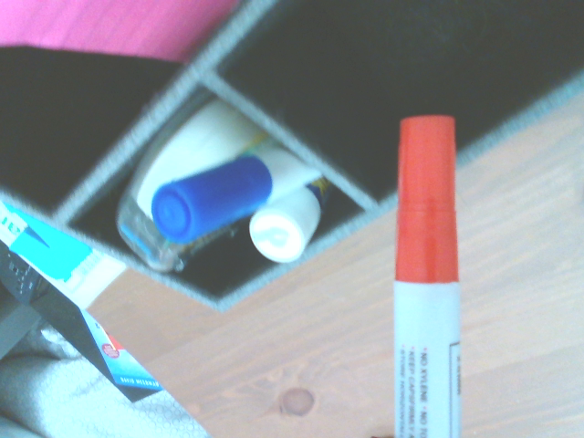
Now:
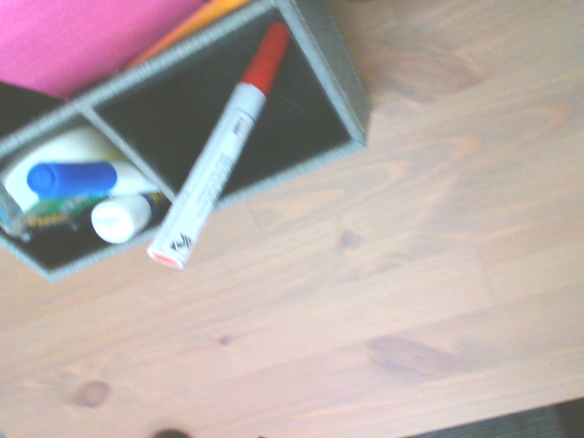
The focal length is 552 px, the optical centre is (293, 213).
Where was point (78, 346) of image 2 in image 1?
[268, 353]
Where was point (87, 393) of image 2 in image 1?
[289, 400]
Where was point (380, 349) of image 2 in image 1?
out of view
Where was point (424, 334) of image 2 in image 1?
out of view
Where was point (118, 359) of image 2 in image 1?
[313, 363]
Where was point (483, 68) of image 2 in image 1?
out of view
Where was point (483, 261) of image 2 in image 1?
out of view
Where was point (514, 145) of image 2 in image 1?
out of view
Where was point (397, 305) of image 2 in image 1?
out of view
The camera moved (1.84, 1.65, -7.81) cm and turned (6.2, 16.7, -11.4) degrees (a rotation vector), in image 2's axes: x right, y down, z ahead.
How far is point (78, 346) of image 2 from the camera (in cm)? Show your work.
Same point in image 1: (268, 353)
Lens distortion: small
Without the rotation = (268, 353) rotated by (-6.2, -16.7, 11.4) degrees = (59, 405)
Parallax in y = 405 - 346 = 59 px
Pixels from centre = 405 - 213 = 192 px
Depth = (focal length · move down - pixels from centre · move ahead) / parallax = (552 · 1.65 - 192 · (-7.81)) / 59 = (910.8 - (-1499.52)) / 59 = 2410.32 / 59 = 40.9 cm
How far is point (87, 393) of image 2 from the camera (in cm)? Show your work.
Same point in image 1: (289, 400)
Lens distortion: small
Without the rotation = (289, 400) rotated by (-6.2, -16.7, 11.4) degrees = (72, 461)
Parallax in y = 461 - 393 = 68 px
Pixels from centre = 461 - 213 = 248 px
Depth = (focal length · move down - pixels from centre · move ahead) / parallax = (552 · 1.65 - 248 · (-7.81)) / 68 = (910.8 - (-1936.88)) / 68 = 2847.68 / 68 = 41.9 cm
